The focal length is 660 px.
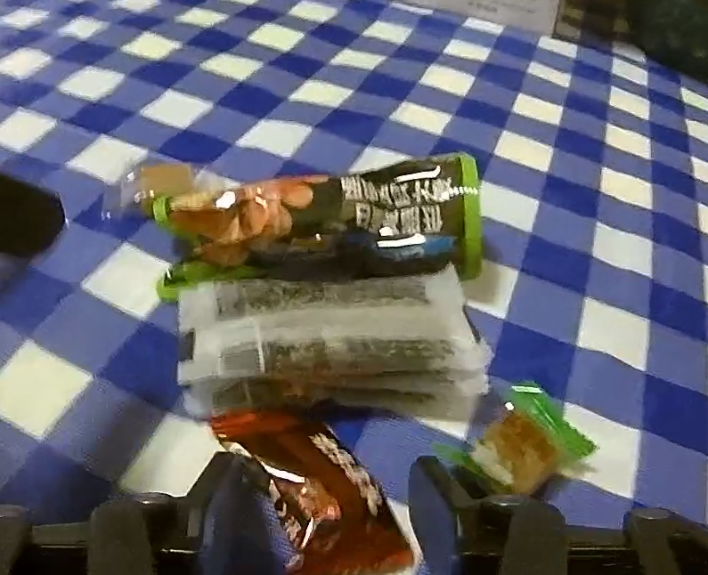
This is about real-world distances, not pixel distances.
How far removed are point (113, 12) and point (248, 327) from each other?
0.314m

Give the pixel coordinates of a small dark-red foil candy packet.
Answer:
(326, 502)

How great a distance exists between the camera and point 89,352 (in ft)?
0.640

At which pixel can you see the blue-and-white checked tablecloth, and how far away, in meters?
(42,336), 0.196 meters

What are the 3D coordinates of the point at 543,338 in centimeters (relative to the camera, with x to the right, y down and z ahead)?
(6.5, 1.7, 22.3)

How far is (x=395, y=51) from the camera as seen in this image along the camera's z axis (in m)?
0.390

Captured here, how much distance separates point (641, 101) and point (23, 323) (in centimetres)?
37.7

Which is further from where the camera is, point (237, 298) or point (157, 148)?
point (157, 148)

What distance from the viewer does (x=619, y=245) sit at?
0.270m

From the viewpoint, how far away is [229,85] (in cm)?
33.4

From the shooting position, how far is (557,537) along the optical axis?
0.082 m

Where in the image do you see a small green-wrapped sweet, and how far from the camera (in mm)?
(519, 442), 173 mm

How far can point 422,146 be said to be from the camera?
0.308m

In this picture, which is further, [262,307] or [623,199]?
[623,199]

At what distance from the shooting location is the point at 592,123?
1.169 ft

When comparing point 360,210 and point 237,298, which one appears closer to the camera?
point 237,298

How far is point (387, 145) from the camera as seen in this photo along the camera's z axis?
305 mm

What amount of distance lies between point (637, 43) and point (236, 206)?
0.401 m

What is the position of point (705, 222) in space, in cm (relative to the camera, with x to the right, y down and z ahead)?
(17.5, -3.3, 29.8)

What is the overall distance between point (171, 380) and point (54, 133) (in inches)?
6.19

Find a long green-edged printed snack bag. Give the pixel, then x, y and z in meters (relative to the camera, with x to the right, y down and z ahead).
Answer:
[316,222], at (-0.012, -0.021, 0.214)
